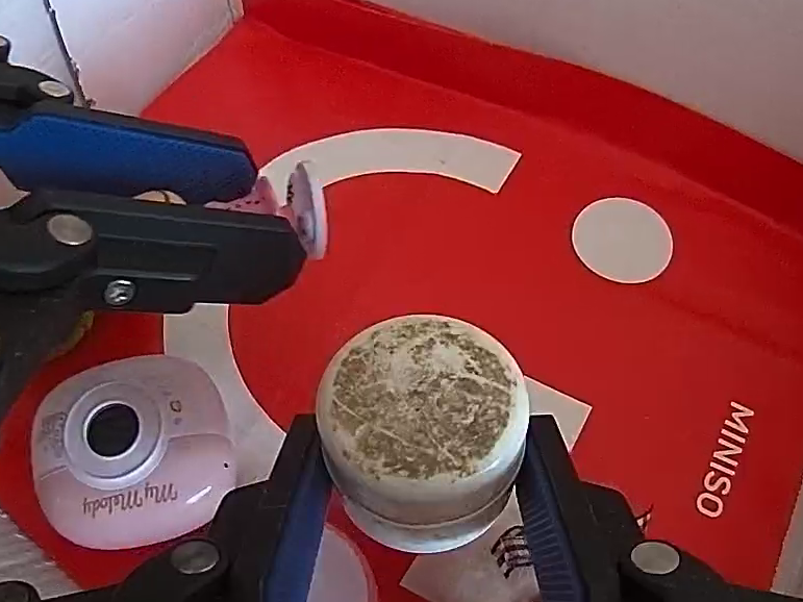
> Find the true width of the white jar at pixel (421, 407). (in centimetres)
3.3 centimetres
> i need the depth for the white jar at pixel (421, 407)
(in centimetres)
9.9 centimetres
